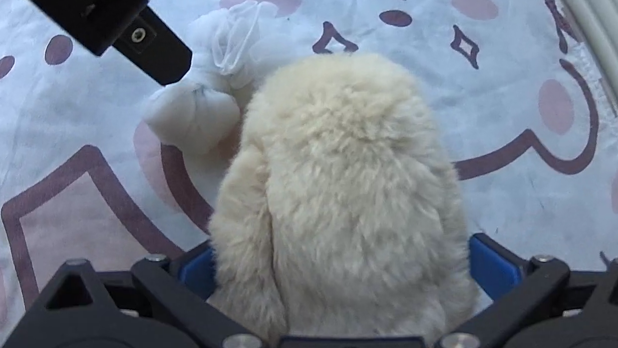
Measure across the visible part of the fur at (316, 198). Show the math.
Actual size ≈ 8.8 cm
Edge pixels: (217, 199), (460, 198)
Size in the image = √((460 - 217)² + (199 - 198)²) = 243 px
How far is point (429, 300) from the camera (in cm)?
12.1
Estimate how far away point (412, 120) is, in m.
0.132
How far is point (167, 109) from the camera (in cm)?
14.2
